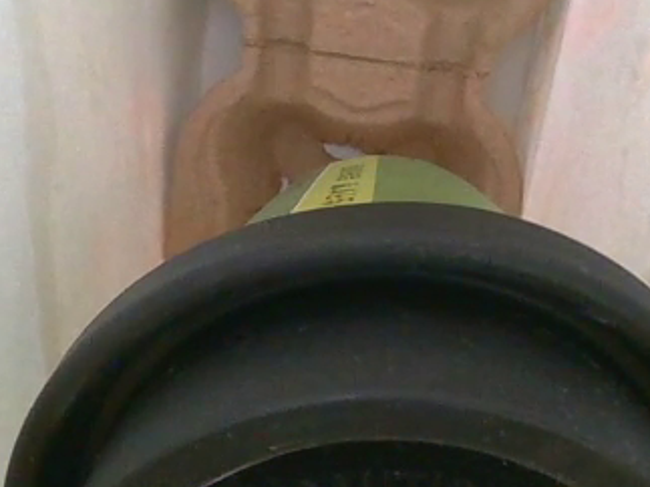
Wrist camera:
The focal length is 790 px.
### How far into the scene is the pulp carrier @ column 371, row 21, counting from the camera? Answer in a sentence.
The pulp carrier @ column 371, row 21 lies at roughly 23.3 centimeters from the camera.

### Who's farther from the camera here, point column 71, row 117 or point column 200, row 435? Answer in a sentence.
Of point column 71, row 117 and point column 200, row 435, the one sitting further away is point column 71, row 117.

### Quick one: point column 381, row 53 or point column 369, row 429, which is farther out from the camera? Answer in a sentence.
In terms of distance to the camera, between point column 369, row 429 and point column 381, row 53 the larger belongs to point column 381, row 53.

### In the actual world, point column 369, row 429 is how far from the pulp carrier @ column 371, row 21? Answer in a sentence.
Point column 369, row 429 and the pulp carrier @ column 371, row 21 are 18.8 centimeters apart.

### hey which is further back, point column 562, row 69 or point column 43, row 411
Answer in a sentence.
Of point column 562, row 69 and point column 43, row 411, the more remote from the camera is point column 562, row 69.

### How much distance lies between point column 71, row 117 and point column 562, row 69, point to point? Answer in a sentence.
A string stretched from point column 71, row 117 to point column 562, row 69 would measure 13.6 centimeters.

